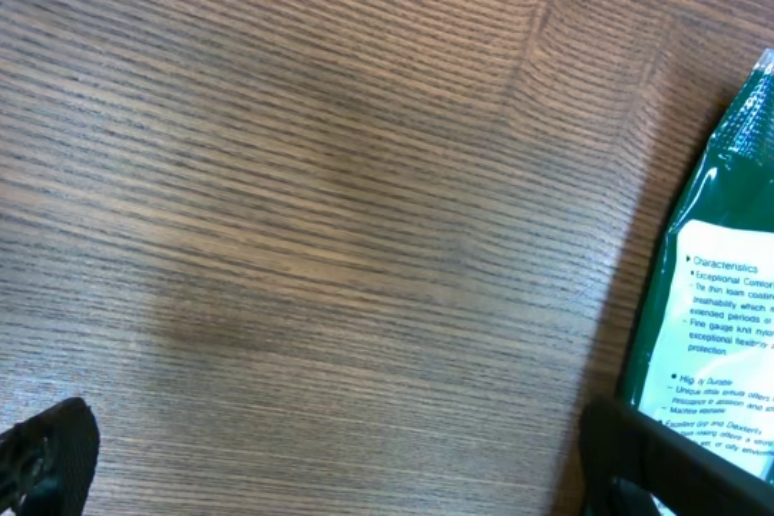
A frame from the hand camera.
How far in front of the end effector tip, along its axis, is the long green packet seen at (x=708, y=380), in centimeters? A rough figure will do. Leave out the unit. 4
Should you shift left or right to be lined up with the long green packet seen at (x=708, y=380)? right
